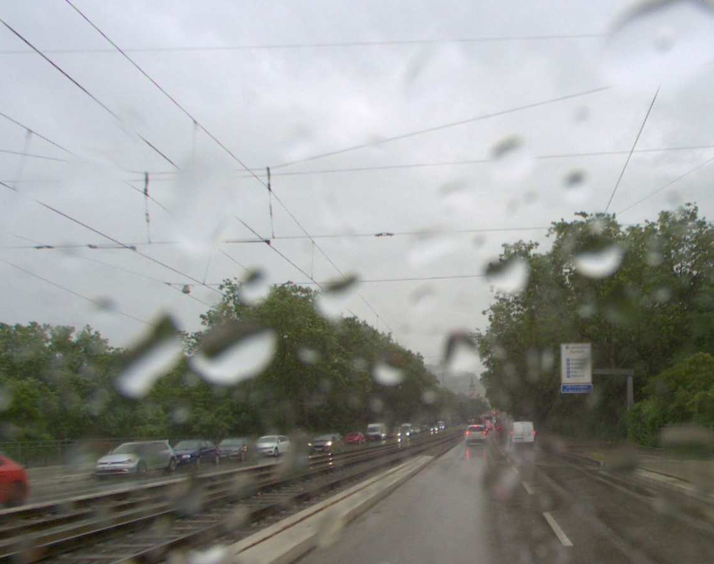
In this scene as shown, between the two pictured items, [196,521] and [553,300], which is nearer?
[196,521]

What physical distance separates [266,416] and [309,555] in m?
53.8

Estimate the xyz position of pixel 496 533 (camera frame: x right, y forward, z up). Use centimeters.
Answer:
(188, 775, -334)

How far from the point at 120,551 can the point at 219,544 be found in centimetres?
130

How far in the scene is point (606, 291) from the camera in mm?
35695

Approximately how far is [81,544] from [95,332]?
83359 millimetres

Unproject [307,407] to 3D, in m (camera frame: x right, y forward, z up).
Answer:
(-5.62, 74.72, -14.86)

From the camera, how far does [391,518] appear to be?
983 centimetres

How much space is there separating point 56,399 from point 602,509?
6206cm

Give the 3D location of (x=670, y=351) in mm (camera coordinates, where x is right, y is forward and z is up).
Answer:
(19697, 35797, -3962)

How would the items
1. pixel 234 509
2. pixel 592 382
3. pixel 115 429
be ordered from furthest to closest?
pixel 115 429 → pixel 592 382 → pixel 234 509

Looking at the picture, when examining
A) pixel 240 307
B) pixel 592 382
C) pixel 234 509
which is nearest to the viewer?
pixel 234 509

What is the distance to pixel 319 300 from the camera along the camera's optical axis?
75324mm

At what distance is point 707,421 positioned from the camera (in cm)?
2192

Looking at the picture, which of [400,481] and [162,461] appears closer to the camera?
[400,481]

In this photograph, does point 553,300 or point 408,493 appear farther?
point 553,300

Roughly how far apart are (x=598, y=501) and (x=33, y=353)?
2622 inches

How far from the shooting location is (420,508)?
424 inches

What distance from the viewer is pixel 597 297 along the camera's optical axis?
132 ft

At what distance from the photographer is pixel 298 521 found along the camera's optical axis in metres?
8.70

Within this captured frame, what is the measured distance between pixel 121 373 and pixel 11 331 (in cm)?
1155

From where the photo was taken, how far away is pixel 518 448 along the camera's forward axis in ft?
119

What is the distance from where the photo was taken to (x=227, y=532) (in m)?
8.47
